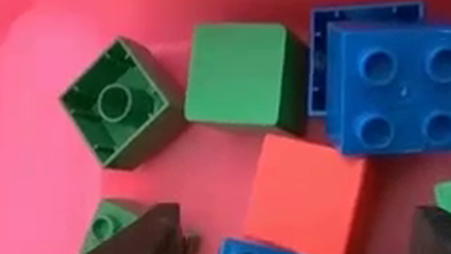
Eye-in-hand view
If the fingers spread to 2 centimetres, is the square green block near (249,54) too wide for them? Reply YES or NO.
YES
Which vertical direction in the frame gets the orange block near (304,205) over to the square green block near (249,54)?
up
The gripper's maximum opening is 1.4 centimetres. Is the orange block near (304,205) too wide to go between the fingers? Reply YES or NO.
YES
